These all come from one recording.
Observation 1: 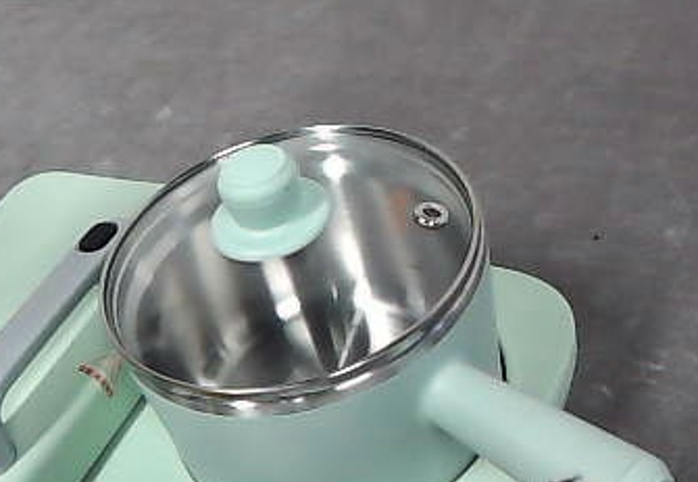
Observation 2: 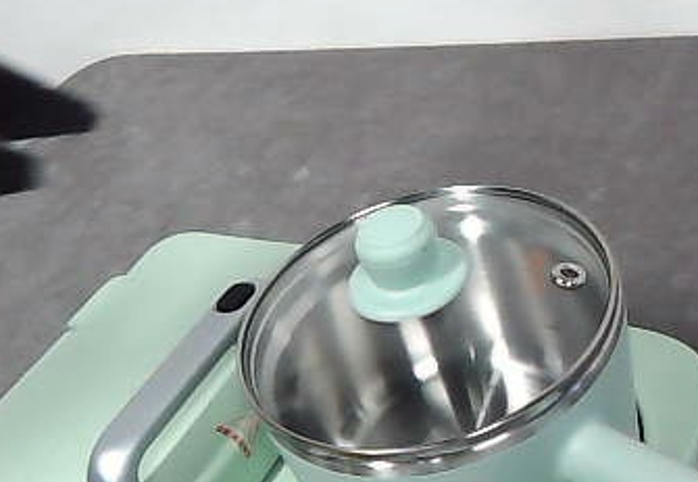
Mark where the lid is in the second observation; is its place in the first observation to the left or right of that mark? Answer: Left.
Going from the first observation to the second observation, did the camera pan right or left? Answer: Left.
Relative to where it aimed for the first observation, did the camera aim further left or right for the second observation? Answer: Left.
